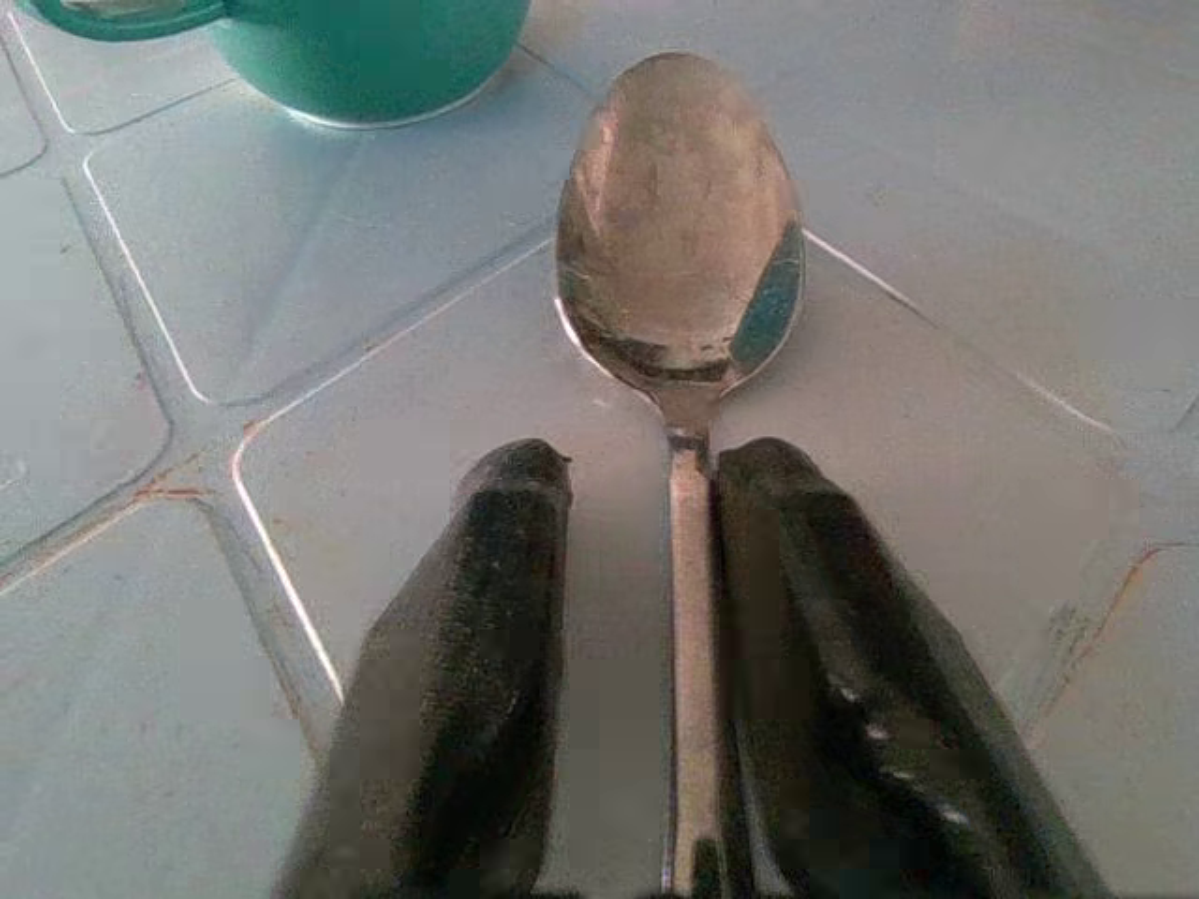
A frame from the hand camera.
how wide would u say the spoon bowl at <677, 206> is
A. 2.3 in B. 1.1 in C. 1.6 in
C
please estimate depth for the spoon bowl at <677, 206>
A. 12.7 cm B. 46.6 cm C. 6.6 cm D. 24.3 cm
A
